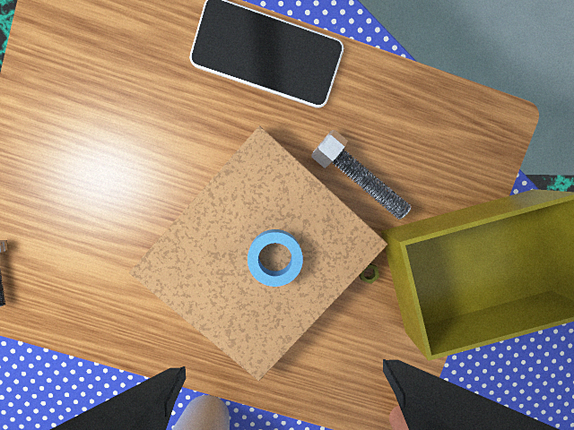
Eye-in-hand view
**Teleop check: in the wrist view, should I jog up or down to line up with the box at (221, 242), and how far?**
Up 1.0 centimetres.

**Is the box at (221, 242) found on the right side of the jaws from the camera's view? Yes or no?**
No.

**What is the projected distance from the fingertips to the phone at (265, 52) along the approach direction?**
25.3 centimetres.

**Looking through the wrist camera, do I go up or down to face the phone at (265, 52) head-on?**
Up.

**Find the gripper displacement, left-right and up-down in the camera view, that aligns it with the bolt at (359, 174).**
Right 7.8 centimetres, up 7.6 centimetres.

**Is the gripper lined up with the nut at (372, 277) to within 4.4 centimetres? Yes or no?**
No.

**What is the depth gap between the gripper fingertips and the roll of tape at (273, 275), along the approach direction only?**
21.2 centimetres.

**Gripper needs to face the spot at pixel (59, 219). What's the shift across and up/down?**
Left 23.3 centimetres, up 2.9 centimetres.

